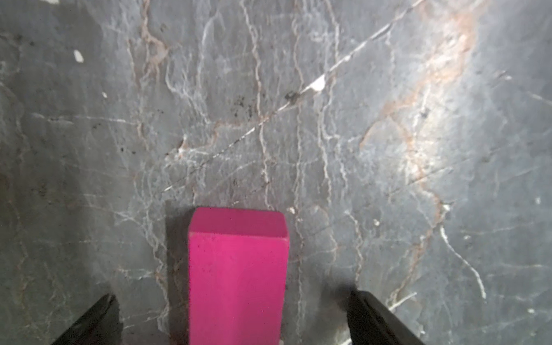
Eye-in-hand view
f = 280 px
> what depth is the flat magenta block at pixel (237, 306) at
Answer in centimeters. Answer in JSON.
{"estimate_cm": 8.3}
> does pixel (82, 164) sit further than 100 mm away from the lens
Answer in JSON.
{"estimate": false}
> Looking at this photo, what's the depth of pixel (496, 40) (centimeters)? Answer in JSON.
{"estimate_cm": 8.1}
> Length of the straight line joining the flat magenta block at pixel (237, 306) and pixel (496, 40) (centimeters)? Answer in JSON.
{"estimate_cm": 9.9}
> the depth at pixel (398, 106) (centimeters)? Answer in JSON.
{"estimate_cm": 8.3}
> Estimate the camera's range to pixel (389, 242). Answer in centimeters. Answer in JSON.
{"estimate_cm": 9.8}
